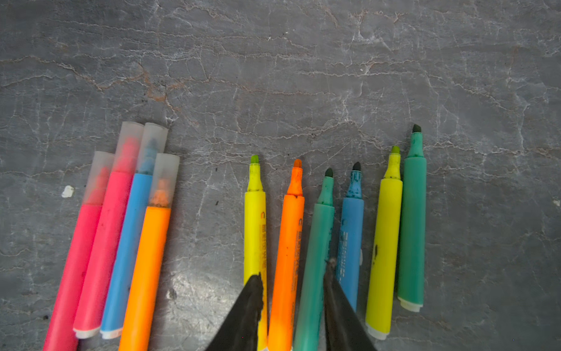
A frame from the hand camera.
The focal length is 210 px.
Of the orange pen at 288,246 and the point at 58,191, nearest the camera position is the orange pen at 288,246.
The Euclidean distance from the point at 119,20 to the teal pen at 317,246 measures 24.2 cm.
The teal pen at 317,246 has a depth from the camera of 14.2 cm.
